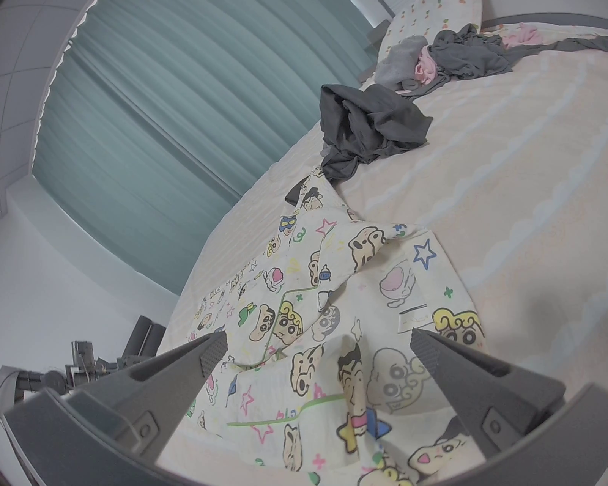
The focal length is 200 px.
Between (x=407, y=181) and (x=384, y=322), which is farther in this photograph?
(x=407, y=181)

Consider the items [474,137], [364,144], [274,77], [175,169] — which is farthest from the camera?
[175,169]

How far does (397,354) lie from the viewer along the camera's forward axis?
4.41 inches

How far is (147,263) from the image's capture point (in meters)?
1.898

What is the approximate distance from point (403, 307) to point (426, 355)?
67 mm

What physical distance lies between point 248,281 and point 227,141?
1.370m

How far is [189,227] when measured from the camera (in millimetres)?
1739

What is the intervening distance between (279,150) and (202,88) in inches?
29.70

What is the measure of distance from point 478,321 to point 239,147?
1626 mm

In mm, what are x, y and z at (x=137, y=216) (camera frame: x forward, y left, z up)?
(1580, 1634, 246)

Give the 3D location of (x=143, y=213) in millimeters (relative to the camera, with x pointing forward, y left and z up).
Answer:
(1577, 1554, 275)

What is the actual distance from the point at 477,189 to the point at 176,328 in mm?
922

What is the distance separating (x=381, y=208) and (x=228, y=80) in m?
1.533

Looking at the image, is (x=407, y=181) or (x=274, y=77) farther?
(x=274, y=77)

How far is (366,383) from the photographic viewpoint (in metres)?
0.114

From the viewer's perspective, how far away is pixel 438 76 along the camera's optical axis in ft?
0.955

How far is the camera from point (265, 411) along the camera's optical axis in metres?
0.138

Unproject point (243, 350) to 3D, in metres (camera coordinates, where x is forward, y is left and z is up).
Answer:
(0.248, 0.085, -0.150)

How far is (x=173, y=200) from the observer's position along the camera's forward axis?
156.4cm

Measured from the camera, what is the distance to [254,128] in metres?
1.310

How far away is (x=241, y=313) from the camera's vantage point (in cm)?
31.7

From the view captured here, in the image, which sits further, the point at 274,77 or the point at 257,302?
the point at 274,77

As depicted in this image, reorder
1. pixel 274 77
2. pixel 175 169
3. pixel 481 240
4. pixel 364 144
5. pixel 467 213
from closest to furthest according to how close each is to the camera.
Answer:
pixel 481 240
pixel 467 213
pixel 364 144
pixel 274 77
pixel 175 169
